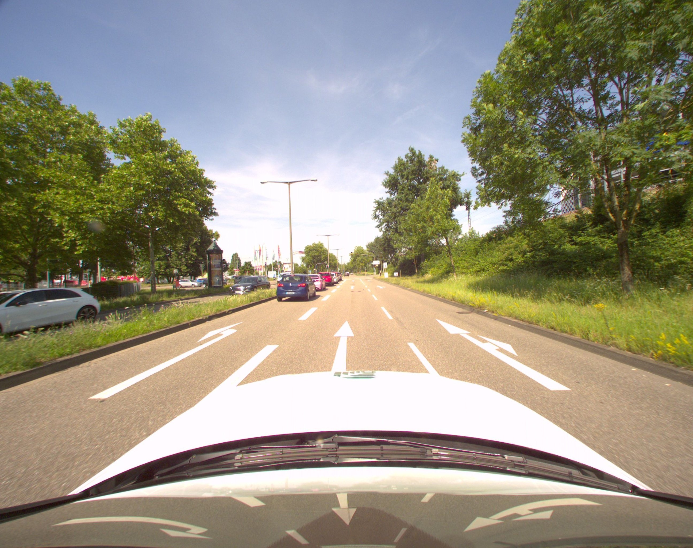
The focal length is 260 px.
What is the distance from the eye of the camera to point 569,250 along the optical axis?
14.1 metres

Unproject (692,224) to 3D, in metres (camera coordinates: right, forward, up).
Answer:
(14.44, 10.96, 2.02)

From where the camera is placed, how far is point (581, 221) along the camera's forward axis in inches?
634

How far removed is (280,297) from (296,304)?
1.77 meters

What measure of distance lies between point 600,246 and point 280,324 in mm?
15707

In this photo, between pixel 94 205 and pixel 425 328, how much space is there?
2015 cm

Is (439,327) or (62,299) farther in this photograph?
(62,299)

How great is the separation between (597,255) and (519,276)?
339cm

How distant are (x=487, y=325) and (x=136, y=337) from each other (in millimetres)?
8524

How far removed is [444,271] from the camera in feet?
93.7

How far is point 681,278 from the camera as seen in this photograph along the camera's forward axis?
8234 millimetres

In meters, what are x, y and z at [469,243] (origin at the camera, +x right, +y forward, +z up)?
(14.94, 32.76, 3.59)

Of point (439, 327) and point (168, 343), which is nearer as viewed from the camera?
point (168, 343)

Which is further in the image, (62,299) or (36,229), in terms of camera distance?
(36,229)

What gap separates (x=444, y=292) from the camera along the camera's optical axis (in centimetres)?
1338

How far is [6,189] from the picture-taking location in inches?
320

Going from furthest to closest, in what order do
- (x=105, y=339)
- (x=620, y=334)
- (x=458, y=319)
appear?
(x=458, y=319), (x=105, y=339), (x=620, y=334)

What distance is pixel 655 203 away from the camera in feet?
40.5

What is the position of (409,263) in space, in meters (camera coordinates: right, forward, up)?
(12.20, 54.76, 1.87)

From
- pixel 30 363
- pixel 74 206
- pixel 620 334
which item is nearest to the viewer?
pixel 30 363

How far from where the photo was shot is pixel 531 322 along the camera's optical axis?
6.54 meters

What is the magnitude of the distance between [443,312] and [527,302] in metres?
2.67

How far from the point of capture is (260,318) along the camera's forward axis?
881 centimetres
